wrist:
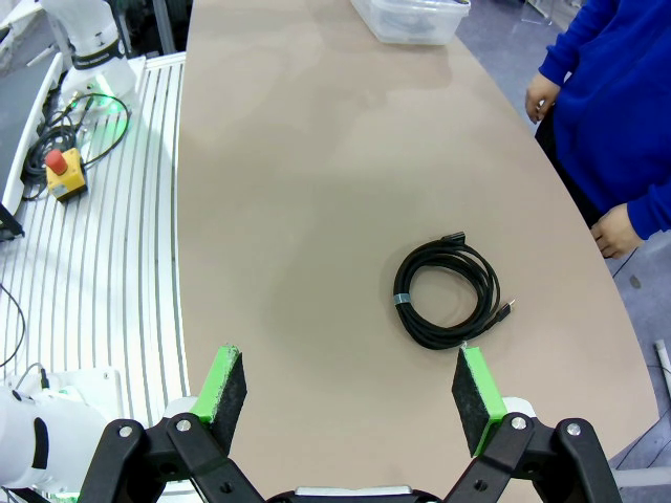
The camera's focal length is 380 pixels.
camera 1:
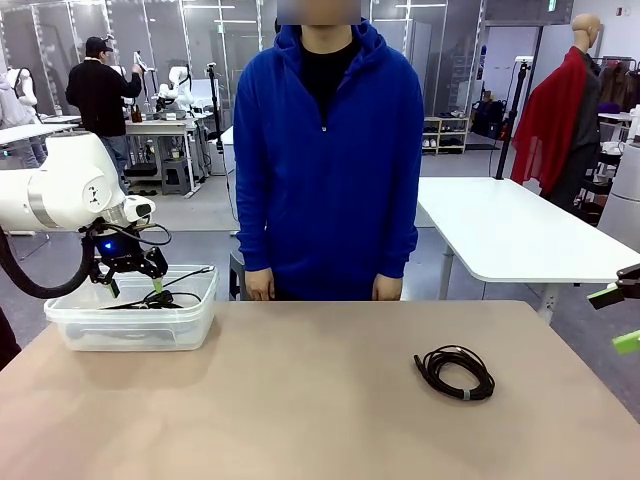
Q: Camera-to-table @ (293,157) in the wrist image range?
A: About 51.5 cm from the camera.
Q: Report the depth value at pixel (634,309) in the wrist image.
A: That's 147.2 cm.
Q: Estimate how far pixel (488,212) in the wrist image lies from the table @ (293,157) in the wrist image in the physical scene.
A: Roughly 28.6 cm in a straight line.
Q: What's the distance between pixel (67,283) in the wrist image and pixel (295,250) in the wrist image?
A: 44.0 cm or so.
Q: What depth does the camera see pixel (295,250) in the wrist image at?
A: It's 44.8 cm away.
